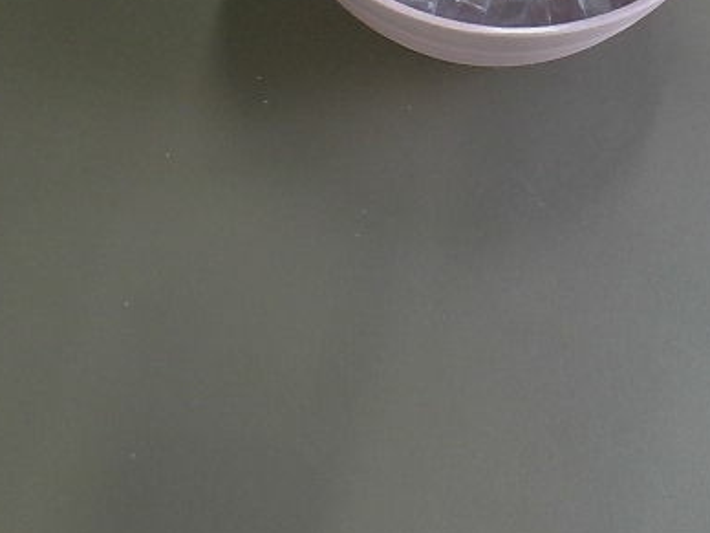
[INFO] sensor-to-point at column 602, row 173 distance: 14.9 inches.
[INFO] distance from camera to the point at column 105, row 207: 15.1 inches.
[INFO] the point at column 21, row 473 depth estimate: 14.3 inches.
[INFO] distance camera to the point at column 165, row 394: 14.5 inches.
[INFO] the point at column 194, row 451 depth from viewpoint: 14.3 inches.
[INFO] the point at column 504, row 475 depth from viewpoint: 13.9 inches.
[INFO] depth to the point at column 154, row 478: 14.2 inches.
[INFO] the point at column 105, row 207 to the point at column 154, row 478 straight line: 4.7 inches.
